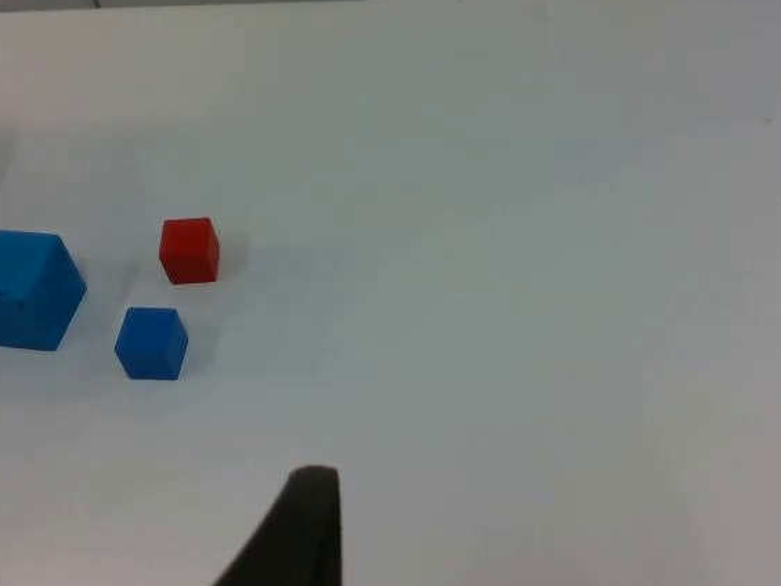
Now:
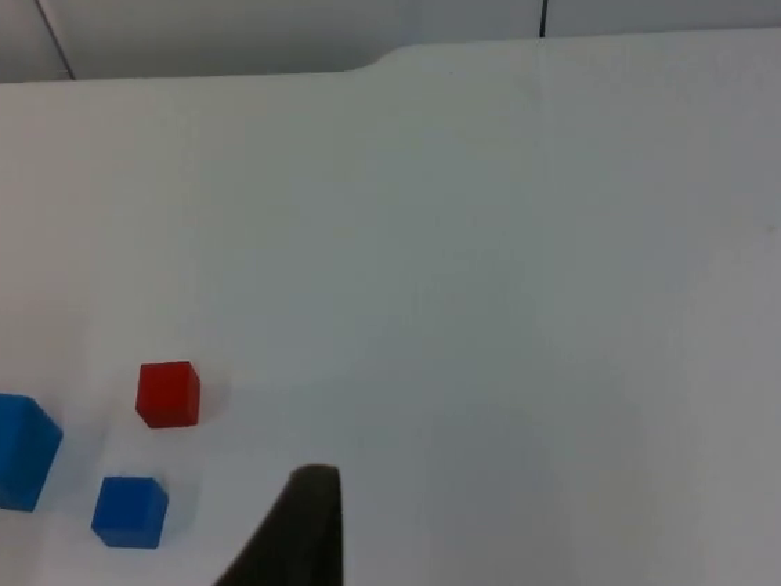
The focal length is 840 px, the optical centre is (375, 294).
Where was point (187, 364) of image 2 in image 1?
[207, 220]
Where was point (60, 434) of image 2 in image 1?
[83, 288]
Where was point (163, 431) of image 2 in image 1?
[184, 286]
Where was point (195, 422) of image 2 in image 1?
[215, 278]
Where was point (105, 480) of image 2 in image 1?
[129, 310]
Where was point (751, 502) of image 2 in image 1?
[755, 339]
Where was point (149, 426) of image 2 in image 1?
[171, 281]
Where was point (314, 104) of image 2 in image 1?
[330, 26]
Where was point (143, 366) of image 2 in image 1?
[165, 222]
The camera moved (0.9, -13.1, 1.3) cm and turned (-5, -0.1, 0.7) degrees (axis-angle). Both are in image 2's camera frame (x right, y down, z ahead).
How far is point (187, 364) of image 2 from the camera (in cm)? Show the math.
In image 1: (207, 220)
Lens distortion: small
Without the rotation = (207, 220) rotated by (5, 0.1, -0.7) degrees = (205, 147)
Shift in y = 147 − 364 = -217 px
Pixels from centre = 147 − 294 = -147 px
Depth = (focal length × move down − pixels from centre × move ahead) / shift = (840 × (-13.1) − (-147) × 1.3) / (-217) = (-11004 − (-191.1)) / (-217) = -10812.9 / (-217) = 49.8 cm
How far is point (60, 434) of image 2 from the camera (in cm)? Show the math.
In image 1: (83, 288)
Lens distortion: small
Without the rotation = (83, 288) rotated by (5, 0.1, -0.7) degrees = (83, 218)
Shift in y = 218 − 434 = -216 px
Pixels from centre = 218 − 294 = -76 px
Depth = (focal length × move down − pixels from centre × move ahead) / shift = (840 × (-13.1) − (-76) × 1.3) / (-216) = (-11004 − (-98.8)) / (-216) = -10905.2 / (-216) = 50.5 cm
